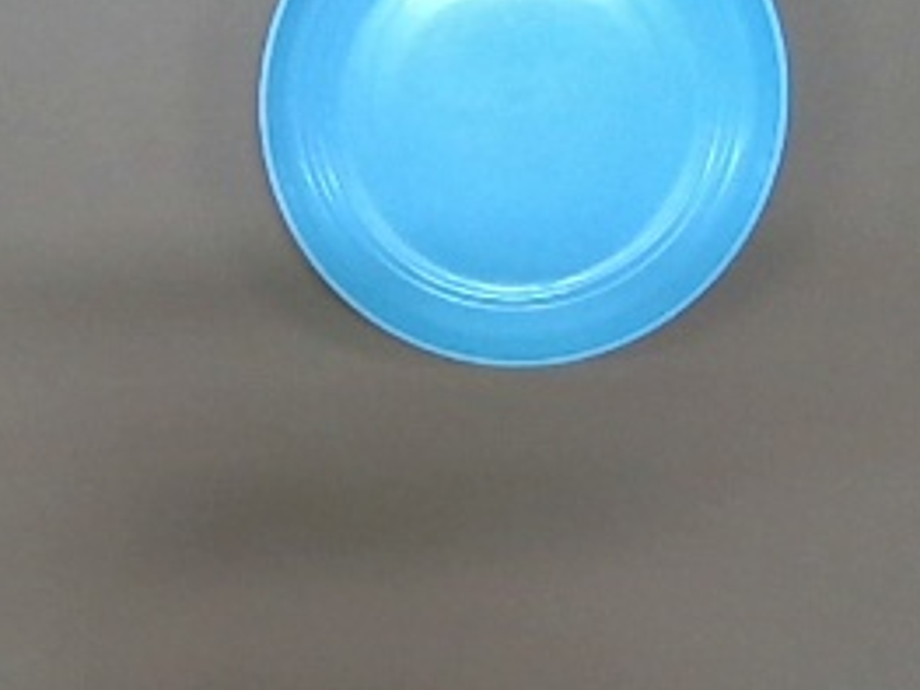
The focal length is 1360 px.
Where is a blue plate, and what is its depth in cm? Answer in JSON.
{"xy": [526, 57], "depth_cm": 51.9}
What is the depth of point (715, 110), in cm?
51.9
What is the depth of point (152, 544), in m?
0.58
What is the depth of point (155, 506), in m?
0.57
